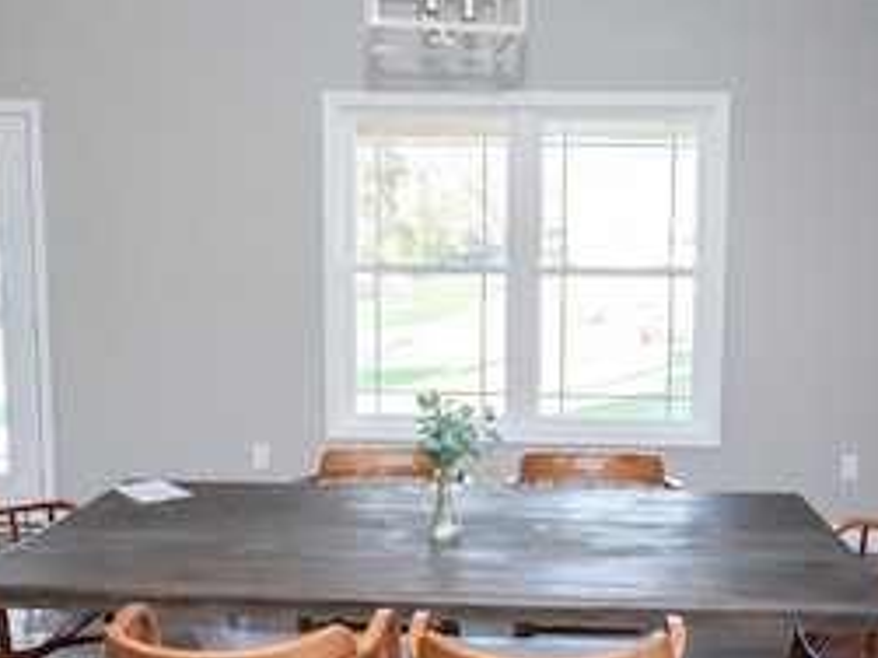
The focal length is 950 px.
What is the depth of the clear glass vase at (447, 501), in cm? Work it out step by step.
Opposite edges: (446, 468), (444, 544)
True size: about 18.7 cm
Apparent size = sqrt((446 - 444)^2 + (544 - 468)^2) = 76 px
Distance from the camera = focal length * true size / apparent size = 950 * 18.7 / 76 = 233.8 cm
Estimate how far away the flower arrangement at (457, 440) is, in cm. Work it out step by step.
Opposite edges: (457, 396), (457, 480)
True size: about 20.0 cm
Apparent size = 480 - 396 = 84 px
Distance from the camera = focal length * true size / apparent size = 950 * 20.0 / 84 = 226.2 cm
